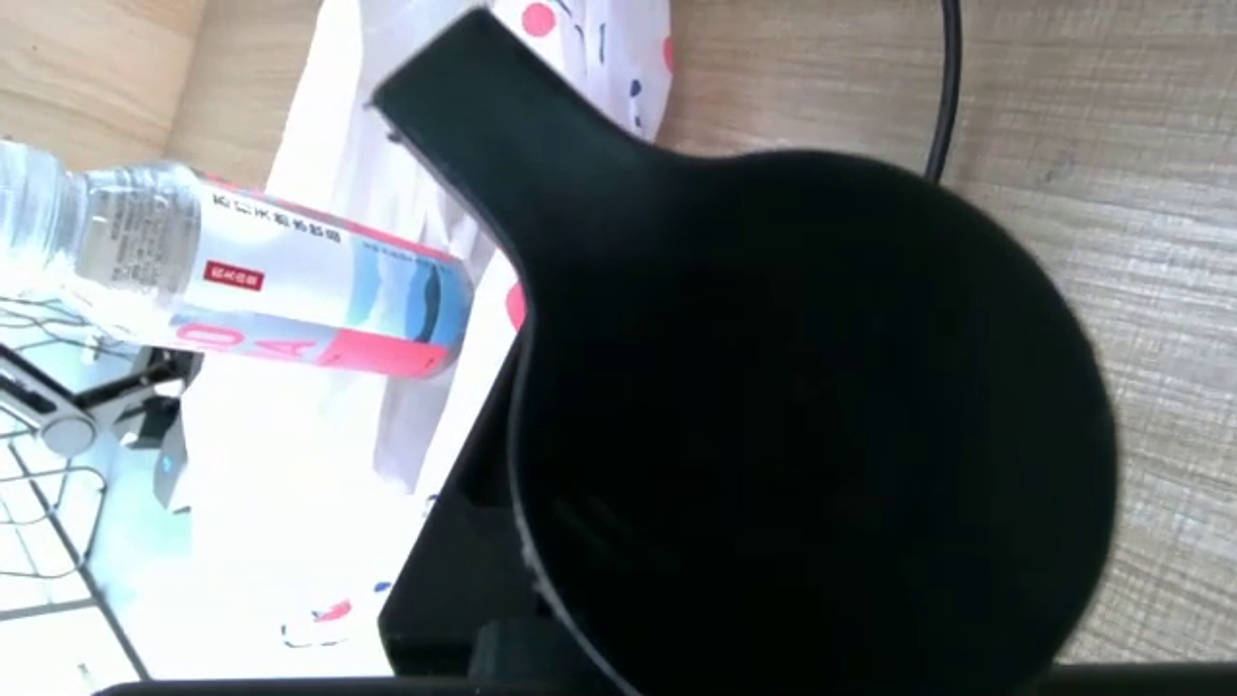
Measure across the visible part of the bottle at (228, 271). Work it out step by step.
Real size ≈ 5.0 cm
Edge pixels: (219, 350), (239, 190)
Apparent size = √((239 − 219)² + (350 − 190)²) = 161 px
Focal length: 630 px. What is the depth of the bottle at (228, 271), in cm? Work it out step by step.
Distance from the camera = focal length × real size / apparent size = 630 × 5.0 / 161 = 19.6 cm
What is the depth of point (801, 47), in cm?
24.8
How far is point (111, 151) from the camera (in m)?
0.590
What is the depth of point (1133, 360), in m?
0.170
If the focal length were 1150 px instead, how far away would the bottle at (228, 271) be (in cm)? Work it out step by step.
Distance from the camera = focal length × real size / apparent size = 1150 × 5.0 / 161 = 35.7 cm
